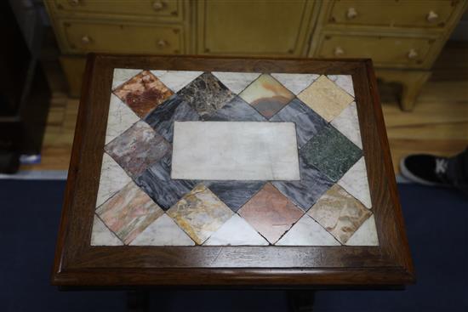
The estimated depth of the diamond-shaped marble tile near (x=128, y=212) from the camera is 132.1 cm.
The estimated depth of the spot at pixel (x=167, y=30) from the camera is 177.9 cm.
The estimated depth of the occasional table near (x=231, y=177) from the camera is 137.6 cm.
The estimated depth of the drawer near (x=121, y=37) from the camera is 179.9 cm.
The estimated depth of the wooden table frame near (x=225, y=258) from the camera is 128.8 cm.
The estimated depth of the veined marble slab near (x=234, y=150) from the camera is 141.1 cm.
